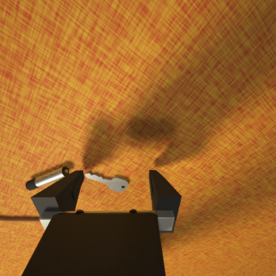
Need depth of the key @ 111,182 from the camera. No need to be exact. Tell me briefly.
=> Roughly 15 centimetres from the viewpoint.
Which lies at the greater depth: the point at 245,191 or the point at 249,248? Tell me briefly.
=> The point at 249,248, by depth.
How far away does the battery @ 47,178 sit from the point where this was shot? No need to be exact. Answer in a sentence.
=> It's roughly 14 centimetres from the lens.
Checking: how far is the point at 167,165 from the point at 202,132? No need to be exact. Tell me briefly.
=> 5 centimetres or so.
